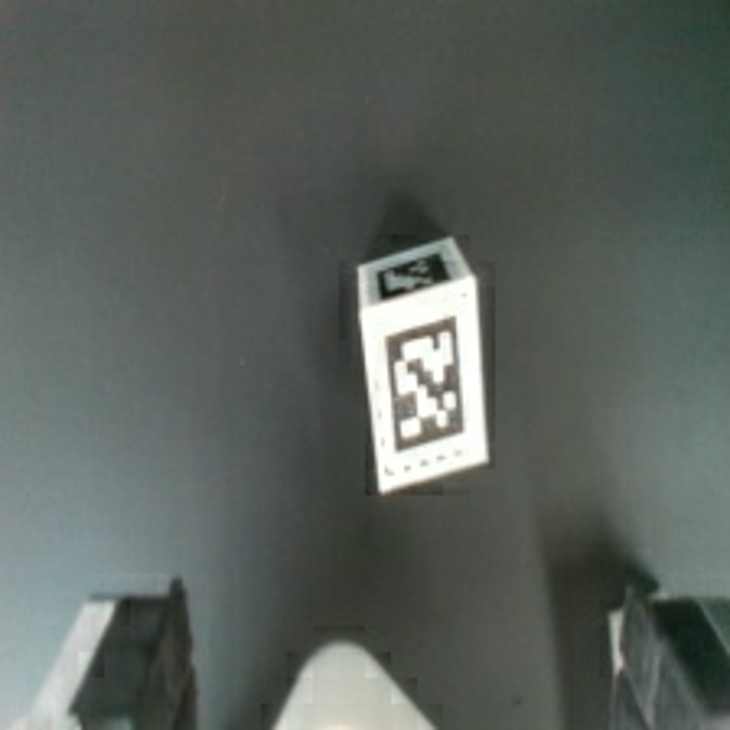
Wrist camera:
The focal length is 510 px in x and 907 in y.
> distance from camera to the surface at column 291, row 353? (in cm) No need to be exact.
Approx. 17 cm
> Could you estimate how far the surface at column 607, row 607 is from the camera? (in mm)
Approx. 190 mm
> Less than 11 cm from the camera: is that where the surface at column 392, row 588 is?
No
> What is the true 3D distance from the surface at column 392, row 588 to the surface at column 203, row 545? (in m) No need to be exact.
Approx. 0.07 m
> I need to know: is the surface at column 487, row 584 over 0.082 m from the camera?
Yes
